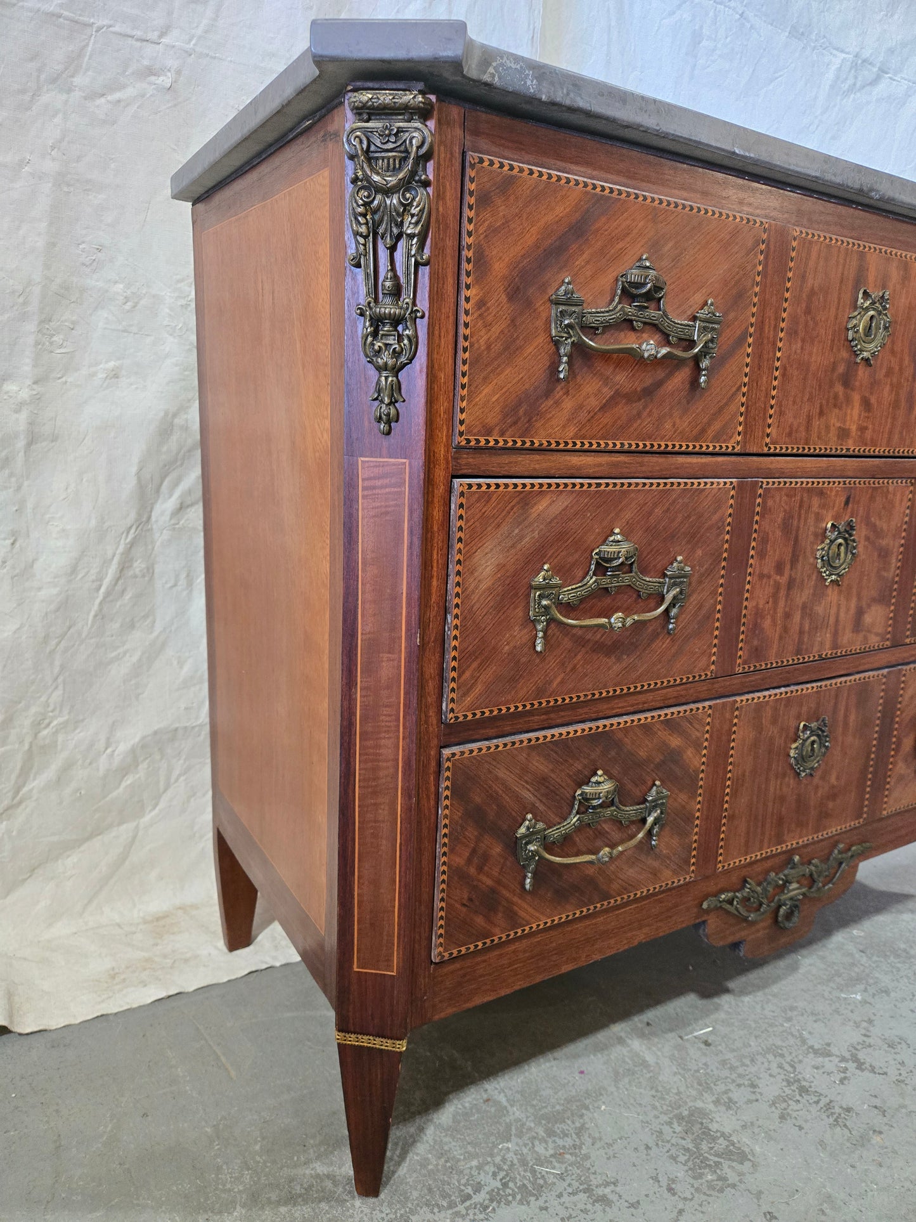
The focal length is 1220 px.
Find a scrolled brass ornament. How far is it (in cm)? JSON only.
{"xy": [390, 226], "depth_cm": 86.3}
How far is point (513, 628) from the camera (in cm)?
98.0
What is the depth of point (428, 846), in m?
0.99
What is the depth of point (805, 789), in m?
1.24
